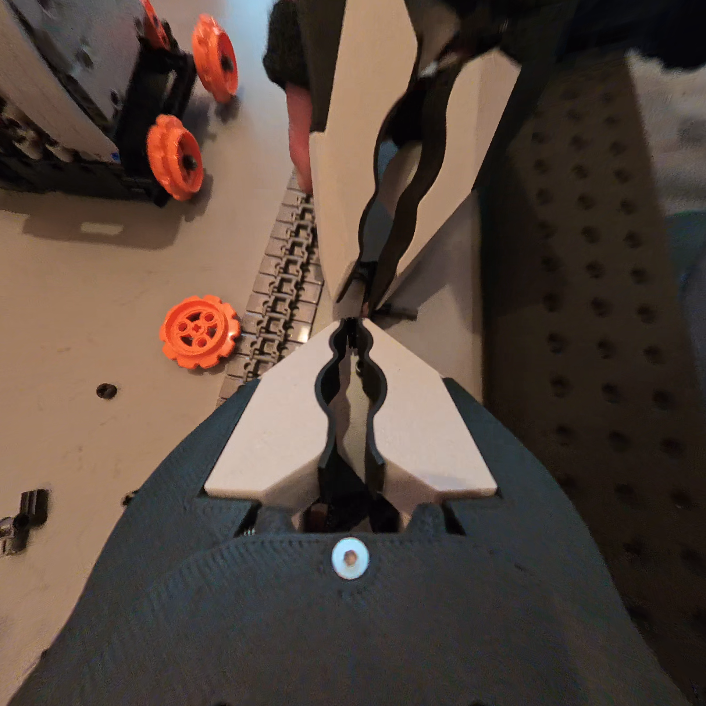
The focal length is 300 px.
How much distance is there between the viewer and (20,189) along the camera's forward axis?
180mm

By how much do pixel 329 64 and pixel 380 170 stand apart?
108 millimetres

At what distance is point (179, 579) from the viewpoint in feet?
0.154

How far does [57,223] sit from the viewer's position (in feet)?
0.594

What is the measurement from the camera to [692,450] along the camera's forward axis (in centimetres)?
13.0

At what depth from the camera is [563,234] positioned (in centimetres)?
15.9

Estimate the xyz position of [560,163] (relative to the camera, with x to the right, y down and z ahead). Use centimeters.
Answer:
(12.1, -11.0, 17.2)

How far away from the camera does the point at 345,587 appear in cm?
4.6

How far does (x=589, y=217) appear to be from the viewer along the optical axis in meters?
0.162

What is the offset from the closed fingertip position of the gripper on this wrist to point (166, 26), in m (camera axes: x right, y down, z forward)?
(-0.111, -0.178, 0.024)

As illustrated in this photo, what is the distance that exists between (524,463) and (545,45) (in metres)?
0.141

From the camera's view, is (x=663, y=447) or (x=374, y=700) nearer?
(x=374, y=700)

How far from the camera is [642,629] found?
0.366 feet

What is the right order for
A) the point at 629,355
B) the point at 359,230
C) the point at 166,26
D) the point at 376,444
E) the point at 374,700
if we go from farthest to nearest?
the point at 166,26
the point at 629,355
the point at 359,230
the point at 376,444
the point at 374,700

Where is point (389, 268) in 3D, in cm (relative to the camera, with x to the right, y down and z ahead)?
(1.6, -3.8, 13.2)

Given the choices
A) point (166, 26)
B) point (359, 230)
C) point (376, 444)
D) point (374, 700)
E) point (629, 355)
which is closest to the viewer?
point (374, 700)

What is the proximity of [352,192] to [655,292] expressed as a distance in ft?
0.532

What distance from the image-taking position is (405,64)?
9.4 cm

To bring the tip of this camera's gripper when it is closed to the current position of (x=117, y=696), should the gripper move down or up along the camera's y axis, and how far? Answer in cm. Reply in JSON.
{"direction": "down", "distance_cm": 5.8}

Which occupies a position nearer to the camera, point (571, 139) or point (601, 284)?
point (601, 284)

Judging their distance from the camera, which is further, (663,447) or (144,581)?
(663,447)

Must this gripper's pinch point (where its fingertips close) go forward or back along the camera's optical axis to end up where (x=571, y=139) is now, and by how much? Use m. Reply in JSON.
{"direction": "forward", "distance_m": 0.025}

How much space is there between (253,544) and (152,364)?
0.143 m

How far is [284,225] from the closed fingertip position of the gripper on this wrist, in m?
0.081

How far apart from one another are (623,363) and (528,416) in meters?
0.054

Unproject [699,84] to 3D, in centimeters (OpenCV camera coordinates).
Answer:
(152.9, -118.8, 130.9)

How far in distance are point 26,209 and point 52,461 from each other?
15.7cm
